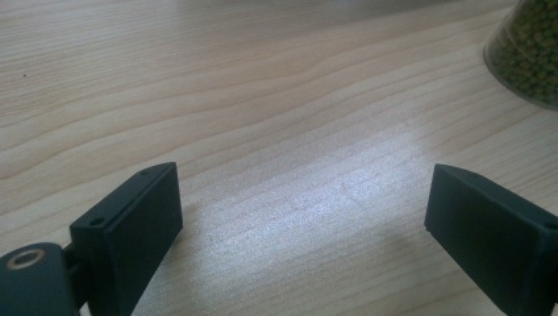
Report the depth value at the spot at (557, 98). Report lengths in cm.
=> 14 cm.
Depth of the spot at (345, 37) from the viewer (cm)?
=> 16 cm.
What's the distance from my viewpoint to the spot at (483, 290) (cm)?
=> 7 cm.
